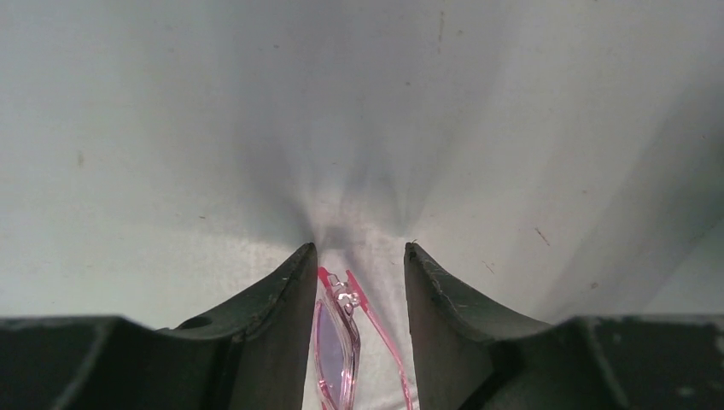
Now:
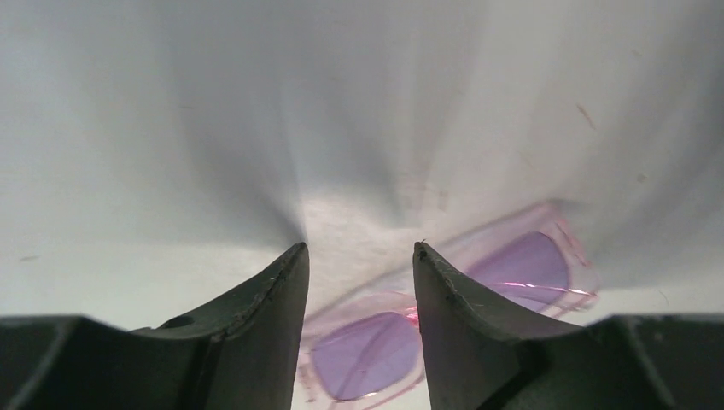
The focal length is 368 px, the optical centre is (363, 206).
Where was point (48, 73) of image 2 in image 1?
[92, 188]
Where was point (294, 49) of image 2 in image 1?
[293, 180]
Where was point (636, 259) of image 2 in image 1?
hidden
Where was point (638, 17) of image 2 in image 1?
[585, 166]
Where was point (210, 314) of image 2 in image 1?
on the gripper
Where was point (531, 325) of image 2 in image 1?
on the gripper
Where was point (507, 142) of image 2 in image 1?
[471, 252]
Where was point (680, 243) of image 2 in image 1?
hidden
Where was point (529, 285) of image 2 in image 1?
hidden
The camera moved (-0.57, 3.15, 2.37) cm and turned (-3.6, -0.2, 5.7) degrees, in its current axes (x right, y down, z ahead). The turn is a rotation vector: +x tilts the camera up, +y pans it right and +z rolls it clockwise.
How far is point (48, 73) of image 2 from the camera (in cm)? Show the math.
Match in image 1: (92, 188)
Lens distortion: small
Without the rotation = (92, 188) rotated by (3.6, 0.2, -5.7) degrees = (92, 192)
Parallax in y = 192 - 73 = 119 px
Pixels from centre = 192 - 206 = -14 px
Depth = (focal length * move down - pixels from centre * move ahead) / parallax = (368 * 3.15 - (-14) * 2.37) / 119 = (1159.2 - (-33.18)) / 119 = 1192.38 / 119 = 10.0 cm
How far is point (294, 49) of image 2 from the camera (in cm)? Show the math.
Match in image 1: (293, 180)
Lens distortion: small
Without the rotation = (293, 180) rotated by (3.6, 0.2, -5.7) degrees = (291, 164)
Parallax in y = 164 - 49 = 115 px
Pixels from centre = 164 - 206 = -42 px
Depth = (focal length * move down - pixels from centre * move ahead) / parallax = (368 * 3.15 - (-42) * 2.37) / 115 = (1159.2 - (-99.54)) / 115 = 1258.74 / 115 = 10.9 cm
